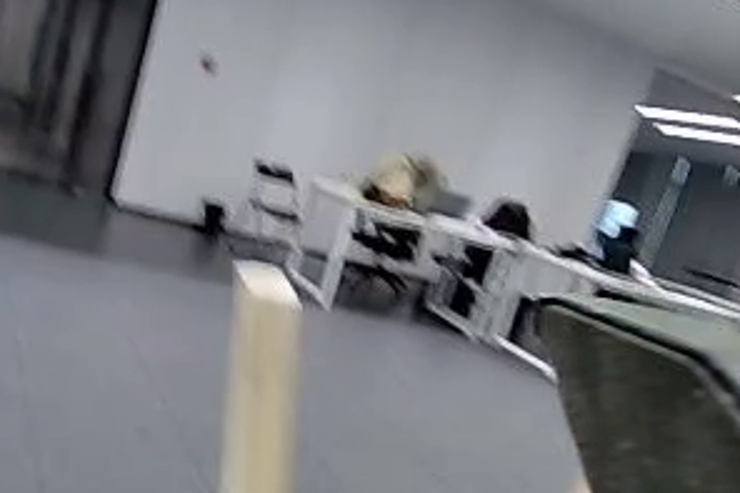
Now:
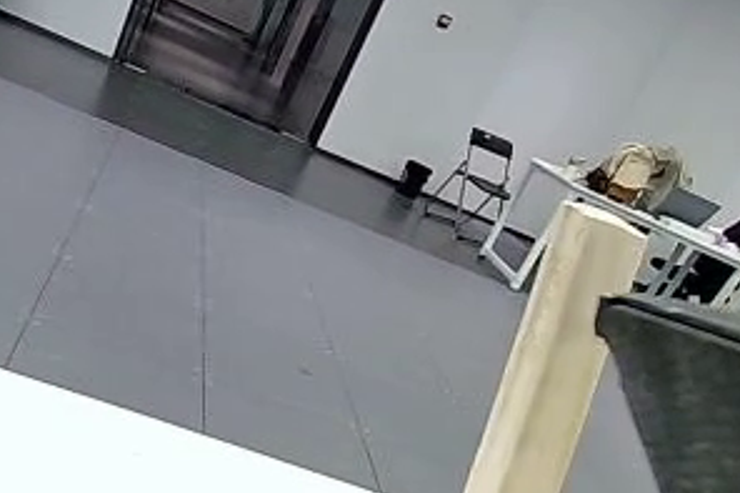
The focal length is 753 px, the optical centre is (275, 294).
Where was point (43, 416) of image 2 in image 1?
out of view
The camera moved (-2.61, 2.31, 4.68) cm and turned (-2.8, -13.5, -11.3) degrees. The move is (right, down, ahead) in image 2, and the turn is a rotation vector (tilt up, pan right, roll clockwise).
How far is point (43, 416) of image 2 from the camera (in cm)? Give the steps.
Match in image 1: out of view, so can't triangulate
Estimated depth ≈ 42.4 cm
